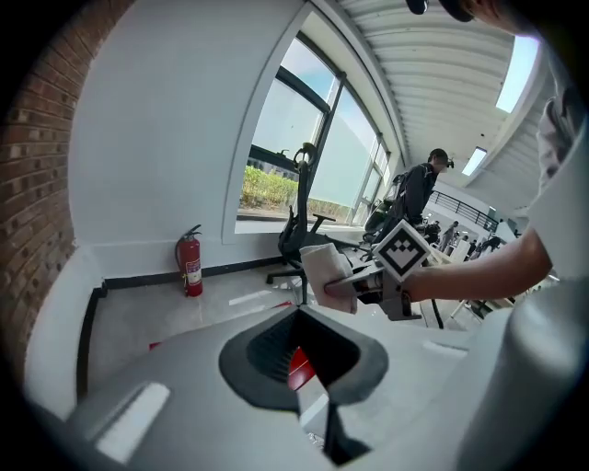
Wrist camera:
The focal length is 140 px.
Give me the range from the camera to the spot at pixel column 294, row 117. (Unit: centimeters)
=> Approx. 117.8 centimeters.
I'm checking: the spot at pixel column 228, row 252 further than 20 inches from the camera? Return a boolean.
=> True
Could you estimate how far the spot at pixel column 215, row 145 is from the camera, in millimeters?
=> Approx. 693 millimeters.
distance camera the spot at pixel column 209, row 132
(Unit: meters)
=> Approx. 0.627 meters.
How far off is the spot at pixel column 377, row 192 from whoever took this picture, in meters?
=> Approx. 3.410 meters.
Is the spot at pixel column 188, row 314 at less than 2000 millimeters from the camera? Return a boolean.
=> True
